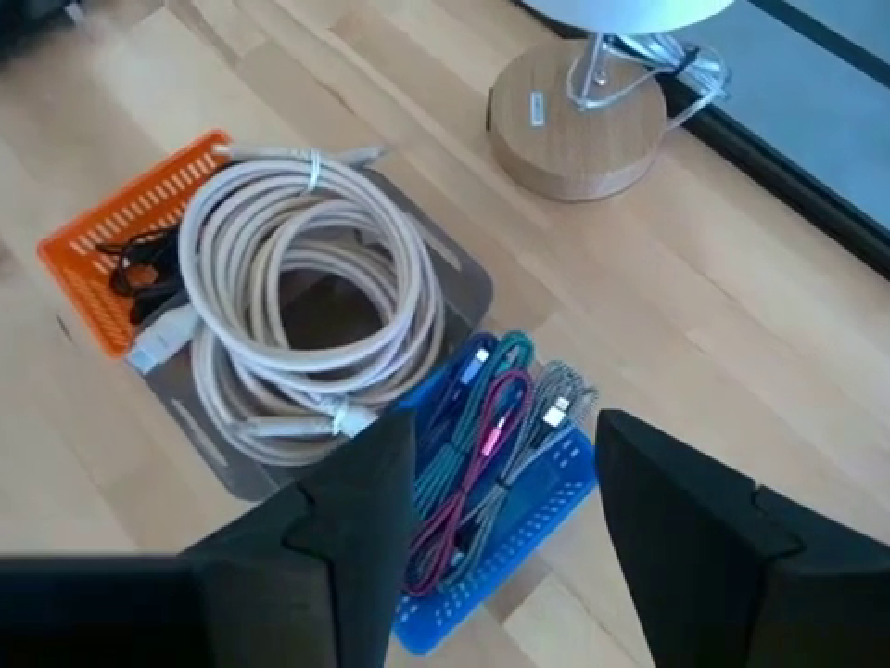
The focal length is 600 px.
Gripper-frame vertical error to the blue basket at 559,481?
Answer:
0.163 meters down.
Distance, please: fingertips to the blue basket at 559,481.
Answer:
0.281 meters.
